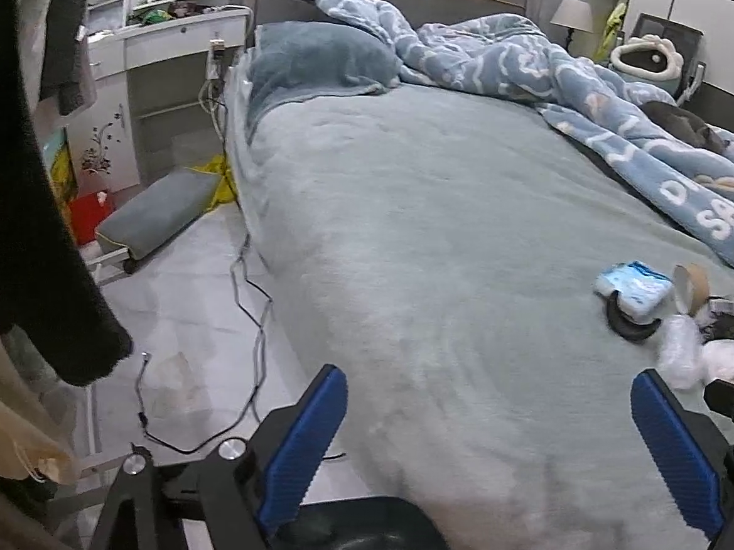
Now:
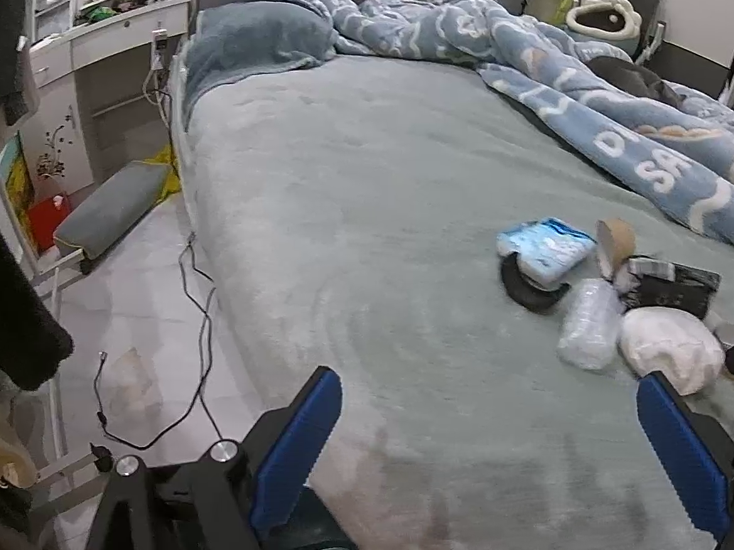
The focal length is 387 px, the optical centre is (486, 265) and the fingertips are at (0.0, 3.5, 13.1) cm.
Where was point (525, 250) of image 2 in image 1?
[620, 288]
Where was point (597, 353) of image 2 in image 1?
[687, 376]
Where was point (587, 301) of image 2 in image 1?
[678, 333]
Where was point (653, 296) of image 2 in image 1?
[725, 330]
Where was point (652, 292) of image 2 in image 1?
[725, 327]
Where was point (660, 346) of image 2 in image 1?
out of view
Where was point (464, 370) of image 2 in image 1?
[584, 389]
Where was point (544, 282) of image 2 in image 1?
[637, 317]
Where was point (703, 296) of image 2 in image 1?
out of view
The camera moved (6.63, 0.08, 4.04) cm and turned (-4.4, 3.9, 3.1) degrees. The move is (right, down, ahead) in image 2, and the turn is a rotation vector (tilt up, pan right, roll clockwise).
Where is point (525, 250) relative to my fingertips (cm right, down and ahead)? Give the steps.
In image 1: (620, 288)
Lens distortion: too large to triangulate
Estimated depth ≈ 29.9 cm
Right of the camera = (x − centre x) × depth / focal length = (525 − 486) × 29.9 / 387 = 3.0 cm
Down from the camera = (y − centre y) × depth / focal length = (250 − 265) × 29.9 / 387 = -1.2 cm
Offset = (right, down, depth) − fingertips = (3.0, -1.2, 29.9) − (0.0, 3.5, 13.1) = (3.0, -4.7, 16.8) cm
Between the fingers? no
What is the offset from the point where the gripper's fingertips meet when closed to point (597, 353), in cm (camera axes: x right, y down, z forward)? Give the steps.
In image 1: (687, 376)
Lens distortion: too large to triangulate
Estimated depth ≈ 22.3 cm
Right of the camera ≈ 6.7 cm
Down from the camera ≈ 5.3 cm
Offset = (right, down, depth) − fingertips = (6.7, 5.3, 22.3) − (0.0, 3.5, 13.1) = (6.7, 1.8, 9.2) cm
Between the fingers? no
